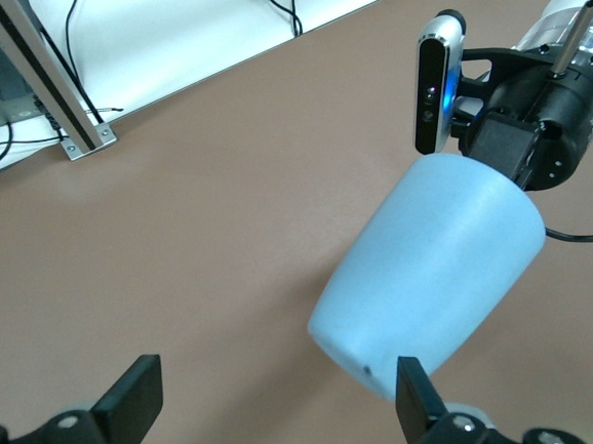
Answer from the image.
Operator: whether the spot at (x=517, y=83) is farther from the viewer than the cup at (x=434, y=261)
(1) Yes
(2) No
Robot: 1
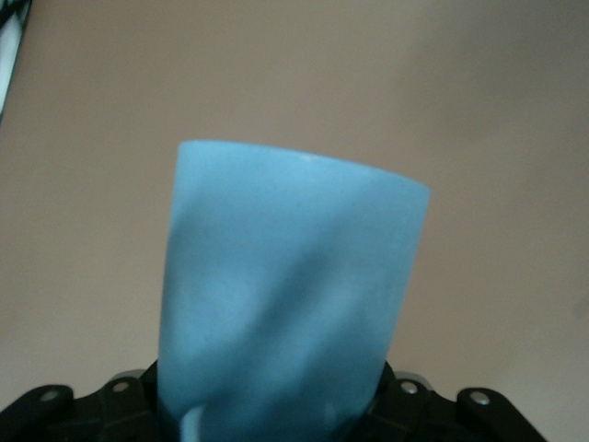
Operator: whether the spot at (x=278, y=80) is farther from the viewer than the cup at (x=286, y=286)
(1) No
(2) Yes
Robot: 2
